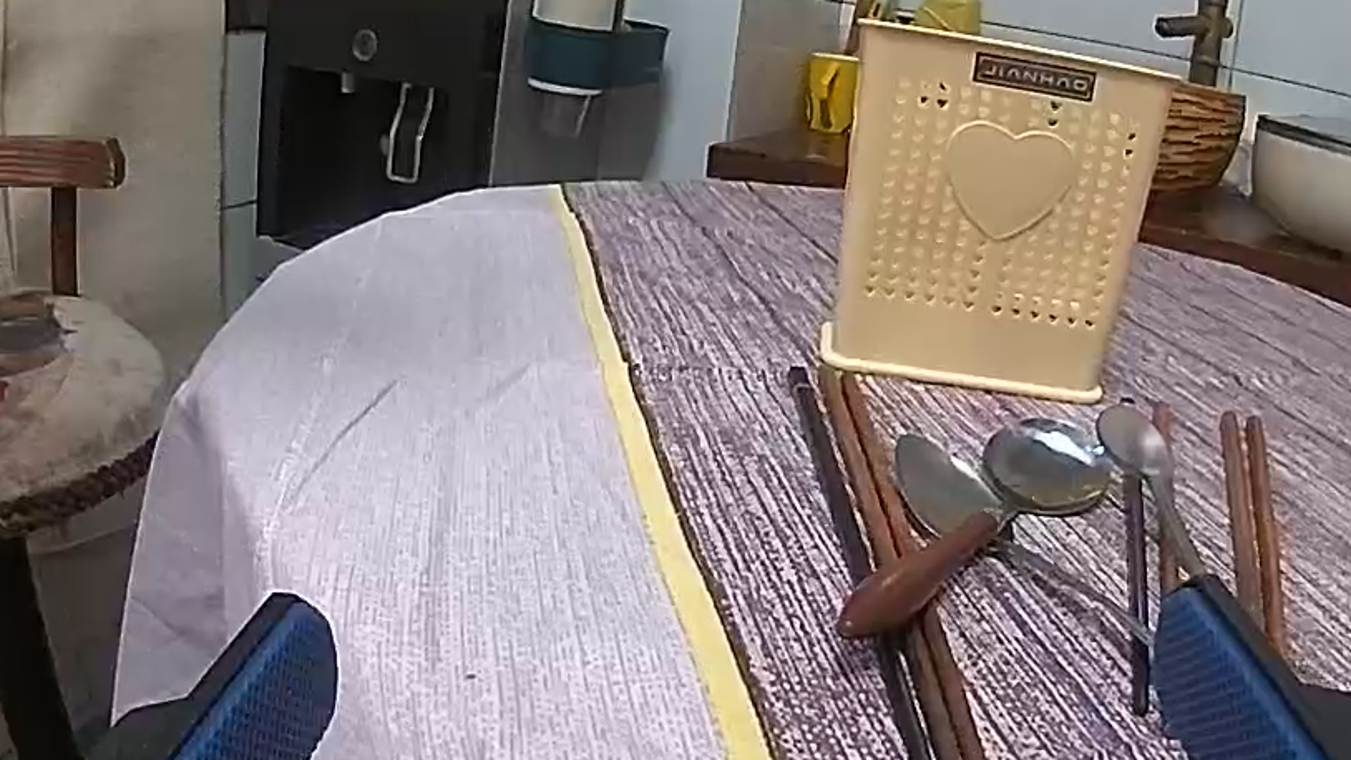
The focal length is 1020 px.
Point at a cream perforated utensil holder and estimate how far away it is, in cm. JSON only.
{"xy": [1001, 171], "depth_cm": 41.6}
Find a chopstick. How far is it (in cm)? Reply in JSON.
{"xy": [807, 404], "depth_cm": 39.4}
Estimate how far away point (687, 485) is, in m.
0.33
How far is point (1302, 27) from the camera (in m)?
1.24
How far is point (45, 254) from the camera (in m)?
0.74
